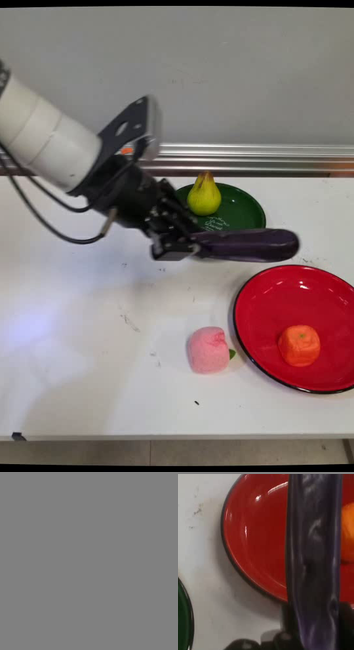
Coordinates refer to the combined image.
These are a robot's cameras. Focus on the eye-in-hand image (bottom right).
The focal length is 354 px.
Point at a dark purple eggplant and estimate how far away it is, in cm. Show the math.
Position in the image: (314, 546)
Endpoints: (285, 554), (339, 553)
Span in the image = sqrt((339 - 285)**2 + (554 - 553)**2) = 54 px
True span ~ 2.8 cm
Depth = focal length * true span / span in the image = 354 * 2.8 / 54 = 18.4 cm
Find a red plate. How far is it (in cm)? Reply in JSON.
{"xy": [256, 523], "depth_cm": 45.3}
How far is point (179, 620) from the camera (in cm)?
38.4
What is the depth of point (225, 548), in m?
0.402
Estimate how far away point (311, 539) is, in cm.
18.3
